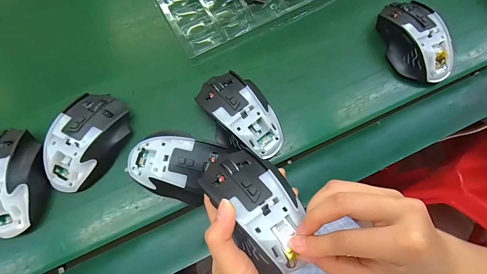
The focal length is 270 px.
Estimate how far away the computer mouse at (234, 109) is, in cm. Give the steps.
Edge pixels: (212, 77), (276, 153)
Actual size ≈ 11.6 cm
Size in pixels = √((276 − 212)² + (153 − 77)²) = 99 px
Distance = focal length × actual size / size in pixels = 270 × 11.6 / 99 = 31.6 cm
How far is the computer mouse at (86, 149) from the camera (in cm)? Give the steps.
Edge pixels: (112, 96), (53, 188)
Actual size ≈ 12.4 cm
Size in pixels = √((112 − 53)² + (188 − 96)²) = 109 px
Distance = focal length × actual size / size in pixels = 270 × 12.4 / 109 = 30.7 cm
